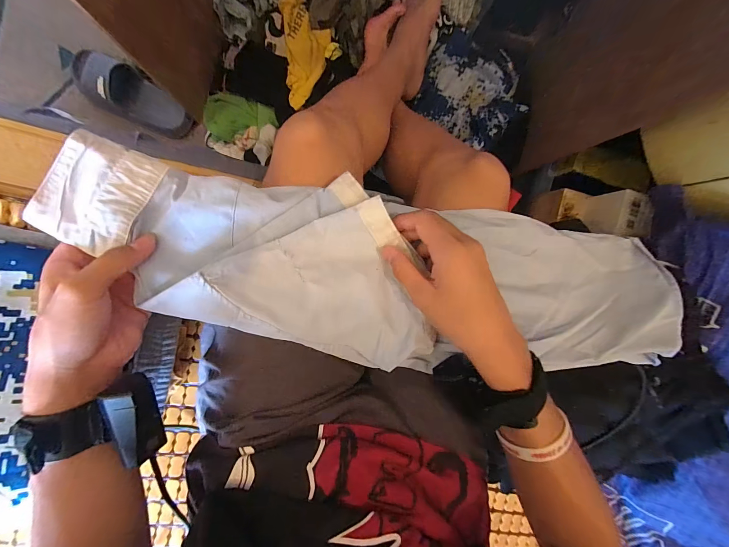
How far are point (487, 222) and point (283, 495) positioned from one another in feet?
1.142

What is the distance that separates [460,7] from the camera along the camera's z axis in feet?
2.198

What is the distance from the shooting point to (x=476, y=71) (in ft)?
2.285

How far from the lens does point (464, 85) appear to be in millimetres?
704

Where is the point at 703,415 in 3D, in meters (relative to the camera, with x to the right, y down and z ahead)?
(0.424, 0.177, 0.389)

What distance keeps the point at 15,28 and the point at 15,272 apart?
3.300 ft

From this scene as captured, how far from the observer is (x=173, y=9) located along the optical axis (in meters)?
0.671

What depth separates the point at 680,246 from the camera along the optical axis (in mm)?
462

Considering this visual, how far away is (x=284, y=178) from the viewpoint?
349 mm

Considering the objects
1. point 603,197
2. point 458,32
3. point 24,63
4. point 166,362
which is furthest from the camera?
point 24,63

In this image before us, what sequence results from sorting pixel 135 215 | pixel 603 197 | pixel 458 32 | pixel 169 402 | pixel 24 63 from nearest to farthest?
pixel 135 215 < pixel 169 402 < pixel 603 197 < pixel 458 32 < pixel 24 63

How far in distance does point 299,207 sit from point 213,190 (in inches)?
3.03

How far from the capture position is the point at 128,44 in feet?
2.088

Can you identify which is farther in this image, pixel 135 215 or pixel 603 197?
pixel 603 197

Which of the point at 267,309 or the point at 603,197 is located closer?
the point at 267,309

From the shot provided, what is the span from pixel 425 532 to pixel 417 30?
80.7cm

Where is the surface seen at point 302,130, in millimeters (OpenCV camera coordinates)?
(-66, -153, 332)

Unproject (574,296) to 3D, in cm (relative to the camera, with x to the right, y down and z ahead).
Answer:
(25.4, 2.8, 37.6)

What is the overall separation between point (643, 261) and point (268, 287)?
0.465m

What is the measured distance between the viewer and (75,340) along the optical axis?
0.762 ft

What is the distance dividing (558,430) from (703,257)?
0.391 m

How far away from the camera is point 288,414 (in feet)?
1.043

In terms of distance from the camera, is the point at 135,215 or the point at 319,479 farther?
the point at 319,479
